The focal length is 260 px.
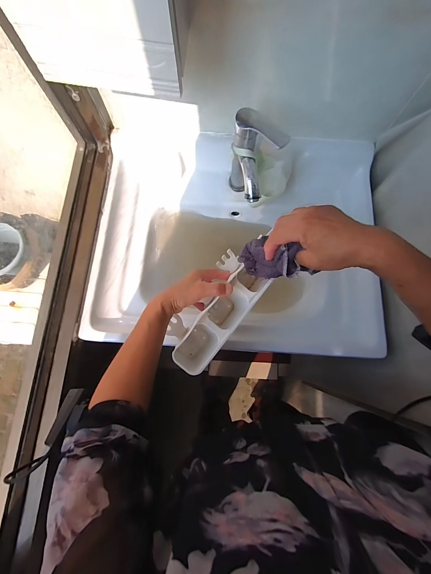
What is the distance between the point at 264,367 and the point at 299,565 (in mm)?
1014

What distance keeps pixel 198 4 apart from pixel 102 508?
62.4cm

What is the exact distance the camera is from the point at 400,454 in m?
0.255

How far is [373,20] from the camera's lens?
1.253 feet

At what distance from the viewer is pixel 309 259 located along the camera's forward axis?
12.00 inches

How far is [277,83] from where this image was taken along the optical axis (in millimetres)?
475

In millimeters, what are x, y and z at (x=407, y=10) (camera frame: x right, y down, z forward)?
(280, -402, 370)

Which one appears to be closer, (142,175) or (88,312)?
(88,312)

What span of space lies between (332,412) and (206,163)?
1.263 metres

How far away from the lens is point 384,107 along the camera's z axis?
1.672 feet

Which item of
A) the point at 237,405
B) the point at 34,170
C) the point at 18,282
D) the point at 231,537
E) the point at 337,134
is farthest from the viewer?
the point at 237,405

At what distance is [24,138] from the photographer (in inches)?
26.33

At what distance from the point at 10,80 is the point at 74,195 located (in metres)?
0.249

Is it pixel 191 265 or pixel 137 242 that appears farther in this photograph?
pixel 191 265

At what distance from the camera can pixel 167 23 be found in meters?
0.280

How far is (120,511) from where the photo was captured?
0.223 metres

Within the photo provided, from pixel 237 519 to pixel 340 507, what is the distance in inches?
3.48

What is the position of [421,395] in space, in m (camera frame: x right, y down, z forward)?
(0.351, 0.185, 0.435)

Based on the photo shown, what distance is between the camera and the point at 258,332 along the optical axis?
565mm

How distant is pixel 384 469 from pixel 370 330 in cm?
31.0

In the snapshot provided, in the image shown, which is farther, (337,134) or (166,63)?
(337,134)

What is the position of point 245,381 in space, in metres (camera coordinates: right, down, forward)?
(0.151, 0.478, 1.296)

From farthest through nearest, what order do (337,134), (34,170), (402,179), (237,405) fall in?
(237,405) > (34,170) > (337,134) > (402,179)
